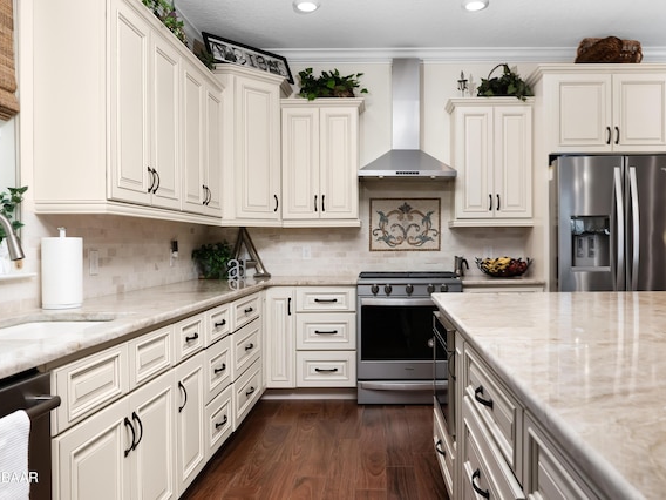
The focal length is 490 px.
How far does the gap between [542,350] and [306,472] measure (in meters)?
1.73

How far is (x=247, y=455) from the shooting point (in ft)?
8.84

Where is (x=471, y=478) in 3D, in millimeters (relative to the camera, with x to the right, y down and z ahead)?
(440, 723, 1558)

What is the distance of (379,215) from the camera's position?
13.9 feet

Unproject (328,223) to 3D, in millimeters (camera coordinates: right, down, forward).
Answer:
(-35, -212, 3926)

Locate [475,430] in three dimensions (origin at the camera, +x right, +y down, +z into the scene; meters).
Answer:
(0.45, 0.57, 1.56)

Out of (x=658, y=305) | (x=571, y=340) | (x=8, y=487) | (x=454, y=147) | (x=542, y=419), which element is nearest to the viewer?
(x=542, y=419)

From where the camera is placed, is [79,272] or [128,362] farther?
[79,272]

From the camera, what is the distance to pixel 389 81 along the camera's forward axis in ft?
13.7

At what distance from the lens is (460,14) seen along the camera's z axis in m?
3.51

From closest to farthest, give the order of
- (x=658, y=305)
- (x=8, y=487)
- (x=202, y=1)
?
(x=8, y=487), (x=658, y=305), (x=202, y=1)

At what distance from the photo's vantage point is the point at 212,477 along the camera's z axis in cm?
245

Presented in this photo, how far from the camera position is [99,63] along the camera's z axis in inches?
77.8

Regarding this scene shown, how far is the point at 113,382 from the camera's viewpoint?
1542mm

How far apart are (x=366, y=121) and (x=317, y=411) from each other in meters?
2.41

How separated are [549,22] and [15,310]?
12.6ft

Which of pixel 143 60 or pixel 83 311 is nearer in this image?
pixel 83 311

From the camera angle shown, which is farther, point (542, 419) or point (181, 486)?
point (181, 486)

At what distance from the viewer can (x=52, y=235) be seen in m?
2.11

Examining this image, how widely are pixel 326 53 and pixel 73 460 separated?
12.0 ft

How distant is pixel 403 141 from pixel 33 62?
284cm

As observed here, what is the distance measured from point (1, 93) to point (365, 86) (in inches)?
116

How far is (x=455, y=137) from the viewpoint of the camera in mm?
3983
